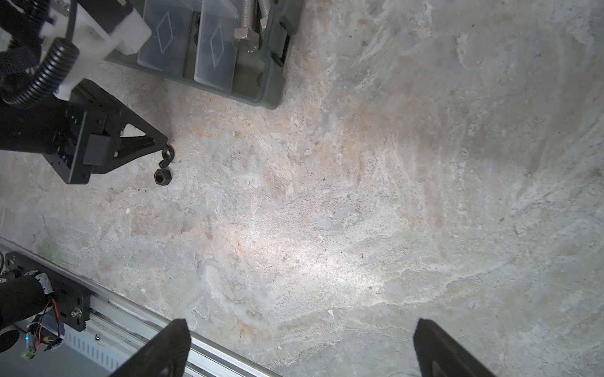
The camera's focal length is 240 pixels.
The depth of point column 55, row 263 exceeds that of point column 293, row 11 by 17.9 centimeters.
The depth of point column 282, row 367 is 28.1 centimeters.
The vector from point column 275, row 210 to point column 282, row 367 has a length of 18.3 centimeters.
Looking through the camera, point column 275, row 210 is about 26.6 centimeters away.
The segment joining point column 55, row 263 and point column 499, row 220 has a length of 63.3 centimeters.
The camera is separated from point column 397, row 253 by 23.1 centimeters.
